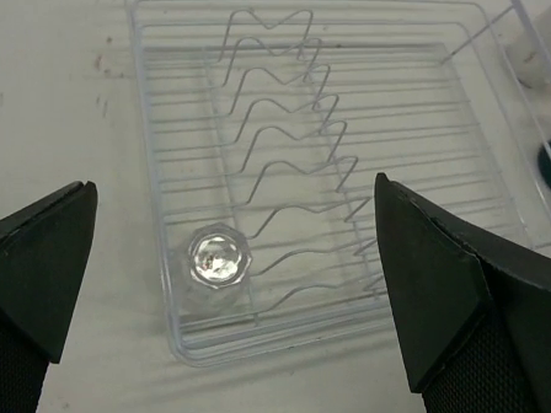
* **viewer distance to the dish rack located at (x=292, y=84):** 20.5 in
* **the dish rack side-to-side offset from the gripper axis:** right by 1.9 in
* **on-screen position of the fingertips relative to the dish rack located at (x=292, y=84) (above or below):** below
